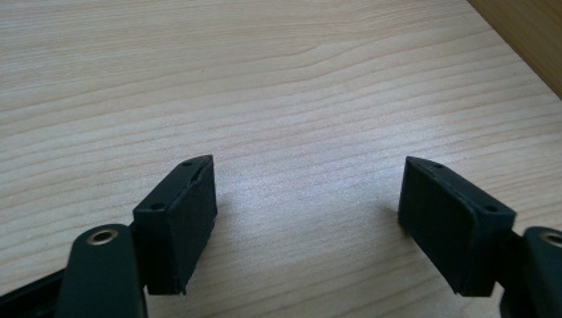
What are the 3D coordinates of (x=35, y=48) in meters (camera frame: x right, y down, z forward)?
(-0.129, -0.058, 0.150)

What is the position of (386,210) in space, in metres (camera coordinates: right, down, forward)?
(0.040, 0.019, 0.108)

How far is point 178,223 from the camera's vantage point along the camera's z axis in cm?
6.5

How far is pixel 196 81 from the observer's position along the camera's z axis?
140 mm

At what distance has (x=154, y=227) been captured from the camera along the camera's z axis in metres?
0.062

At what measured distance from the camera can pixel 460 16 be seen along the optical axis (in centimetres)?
16.6

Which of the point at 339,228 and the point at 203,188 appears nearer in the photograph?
the point at 203,188

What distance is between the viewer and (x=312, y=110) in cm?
13.1

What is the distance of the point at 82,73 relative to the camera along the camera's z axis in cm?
14.2

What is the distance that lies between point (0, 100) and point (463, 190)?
0.189 m

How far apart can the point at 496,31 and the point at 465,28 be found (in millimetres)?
16

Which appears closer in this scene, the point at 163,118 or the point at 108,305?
the point at 108,305

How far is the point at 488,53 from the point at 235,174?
0.146 meters

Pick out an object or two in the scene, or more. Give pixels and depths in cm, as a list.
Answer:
- box wall [530,33]: 14.1 cm

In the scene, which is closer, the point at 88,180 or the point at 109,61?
the point at 88,180

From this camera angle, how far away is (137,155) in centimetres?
11.9

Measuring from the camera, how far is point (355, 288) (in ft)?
0.310

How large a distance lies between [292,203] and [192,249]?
4.5 cm
